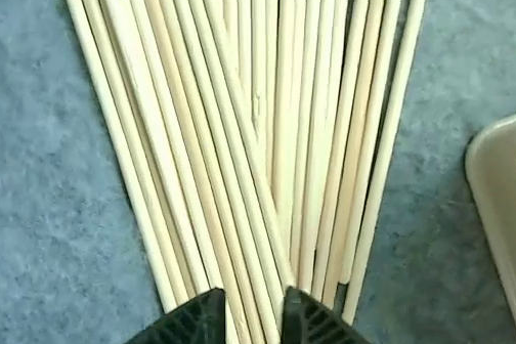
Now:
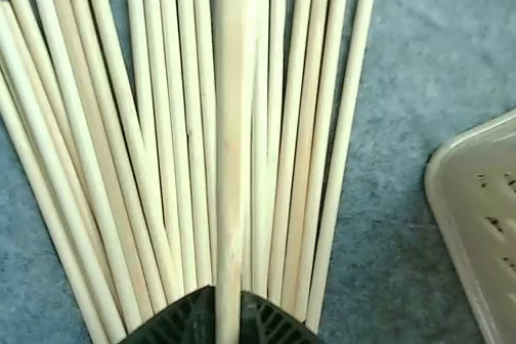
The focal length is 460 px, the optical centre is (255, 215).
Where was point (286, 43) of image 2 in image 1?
[346, 25]
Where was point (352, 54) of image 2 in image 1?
[405, 42]
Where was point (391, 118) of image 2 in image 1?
[437, 101]
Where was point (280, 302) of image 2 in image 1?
[326, 263]
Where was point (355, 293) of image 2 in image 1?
[396, 261]
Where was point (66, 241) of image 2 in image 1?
[138, 190]
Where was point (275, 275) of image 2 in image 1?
[324, 239]
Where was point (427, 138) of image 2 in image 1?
[469, 122]
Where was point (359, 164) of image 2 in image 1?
[407, 140]
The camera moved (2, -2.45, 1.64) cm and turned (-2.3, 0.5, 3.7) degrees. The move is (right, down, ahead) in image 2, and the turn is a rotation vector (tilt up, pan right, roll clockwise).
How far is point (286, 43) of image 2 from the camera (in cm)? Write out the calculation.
Match in image 1: (346, 25)
Lens distortion: small
Corrected for the turn = (346, 25) rotated by (2.3, -0.5, -3.7) degrees = (330, -2)
Parallax in y = -2 - 43 = -45 px
Pixels from centre = -2 - 215 = -217 px
Depth = (focal length * move down - pixels from centre * move ahead) / parallax = (460 * (-2.45) - (-217) * 1.64) / (-45) = (-1127 - (-355.88)) / (-45) = -771.12 / (-45) = 17.1 cm
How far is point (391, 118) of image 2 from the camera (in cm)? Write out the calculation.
Match in image 1: (437, 101)
Lens distortion: small
Corrected for the turn = (437, 101) rotated by (2.3, -0.5, -3.7) degrees = (426, 70)
Parallax in y = 70 - 118 = -48 px
Pixels from centre = 70 - 215 = -145 px
Depth = (focal length * move down - pixels from centre * move ahead) / parallax = (460 * (-2.45) - (-145) * 1.64) / (-48) = (-1127 - (-237.8)) / (-48) = -889.2 / (-48) = 18.5 cm
